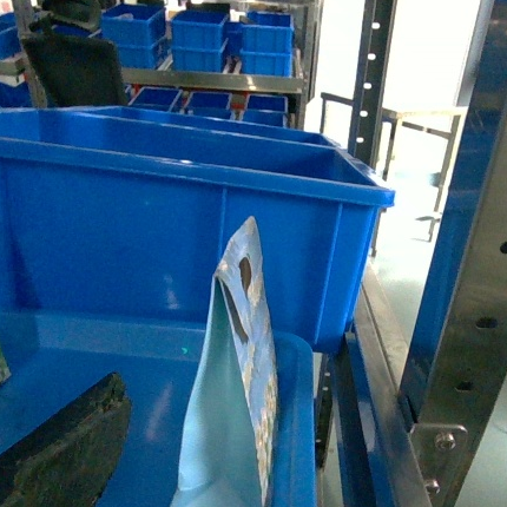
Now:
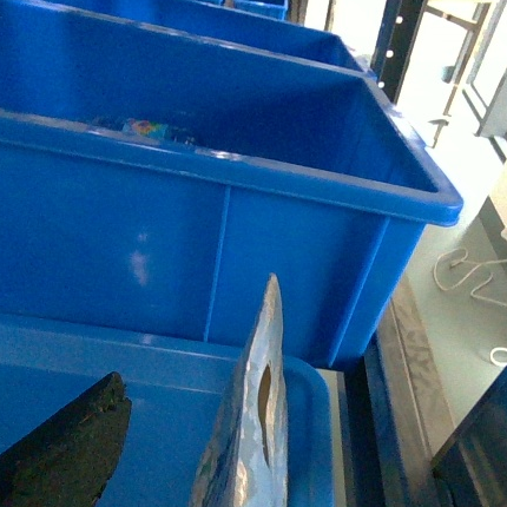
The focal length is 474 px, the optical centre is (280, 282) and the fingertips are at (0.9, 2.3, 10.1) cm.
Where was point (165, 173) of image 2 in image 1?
[176, 180]
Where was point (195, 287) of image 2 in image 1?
[204, 276]
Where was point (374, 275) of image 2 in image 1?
[340, 255]
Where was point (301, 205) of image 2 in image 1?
[279, 201]
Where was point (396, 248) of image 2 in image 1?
[353, 230]
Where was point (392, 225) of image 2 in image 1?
[346, 211]
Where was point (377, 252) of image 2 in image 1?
[338, 232]
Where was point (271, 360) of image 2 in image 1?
[250, 256]
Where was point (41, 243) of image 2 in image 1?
[88, 247]
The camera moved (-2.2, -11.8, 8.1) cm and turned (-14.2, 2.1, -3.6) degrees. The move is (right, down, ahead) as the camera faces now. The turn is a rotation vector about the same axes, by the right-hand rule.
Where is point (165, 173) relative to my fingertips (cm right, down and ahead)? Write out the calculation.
In image 1: (176, 180)
Lens distortion: small
With the camera's turn undone = (176, 180) rotated by (14.2, -2.1, 3.6) degrees = (158, 38)
Parallax in y = 38 - 173 = -135 px
Pixels from centre = 38 - 282 = -244 px
Depth = (focal length * move down - pixels from centre * move ahead) / parallax = (474 * (-11.8) - (-244) * 8.1) / (-135) = (-5593.2 - (-1976.4)) / (-135) = -3616.8 / (-135) = 26.8 cm
Right of the camera = (x - centre x) * depth / focal length = (165 - 280) * 26.8 / 474 = -6.5 cm
Down from the camera = (y - centre y) * depth / focal length = (173 - 282) * 26.8 / 474 = -6.2 cm
Offset = (right, down, depth) - fingertips = (-6.5, -6.2, 26.8) - (0.9, 2.3, 10.1) = (-7.4, -8.5, 16.7) cm
Is that point where the fingertips would close? no
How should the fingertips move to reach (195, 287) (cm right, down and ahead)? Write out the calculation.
In image 1: (204, 276)
Lens distortion: small
With the camera's turn undone = (204, 276) rotated by (14.2, -2.1, 3.6) degrees = (187, 150)
Parallax in y = 150 - 287 = -137 px
Pixels from centre = 150 - 282 = -132 px
Depth = (focal length * move down - pixels from centre * move ahead) / parallax = (474 * (-11.8) - (-132) * 8.1) / (-137) = (-5593.2 - (-1069.2)) / (-137) = -4524 / (-137) = 33.0 cm
Right of the camera = (x - centre x) * depth / focal length = (195 - 280) * 33.0 / 474 = -5.9 cm
Down from the camera = (y - centre y) * depth / focal length = (287 - 282) * 33.0 / 474 = 0.3 cm
Offset = (right, down, depth) - fingertips = (-5.9, 0.3, 33.0) - (0.9, 2.3, 10.1) = (-6.8, -2.0, 22.9) cm
Is that point where the fingertips would close? no
